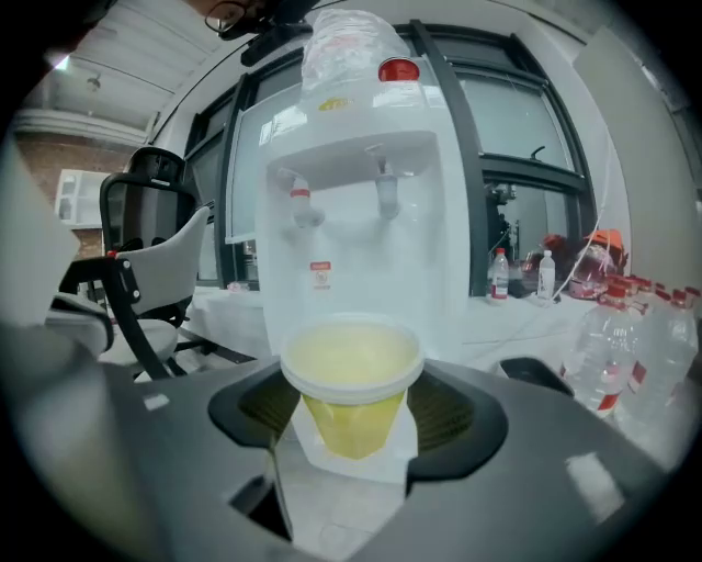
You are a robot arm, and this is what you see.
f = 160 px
Find the distance between point x=483, y=166 and the camera. Use a full sentence.

The camera sees point x=483, y=166 at a depth of 611 millimetres.

Quick one: depth of point x=214, y=319? Use a full sentence.

From the lens, point x=214, y=319 is about 810 millimetres away.

What distance is point x=431, y=281 from the camera at? Use a full sentence.

Point x=431, y=281 is at a depth of 206 millimetres.

Tell me how far into the scene point x=460, y=231 sits, measured from the camera. Use a full sentence.

The range from the camera to point x=460, y=231 is 174 millimetres.

Distance from camera: which is greater, point x=215, y=169 or point x=372, y=243? Use a full sentence.

When point x=215, y=169 and point x=372, y=243 are compared by camera distance, the farther is point x=215, y=169.

Distance of point x=402, y=192 from the lens? Use a full sentence.

Point x=402, y=192 appears at a camera distance of 206 millimetres.

Let me check the distance from point x=214, y=319 to point x=402, y=192. Use a full sentence.

Going straight from point x=214, y=319 to point x=402, y=192 covers 1149 millimetres.

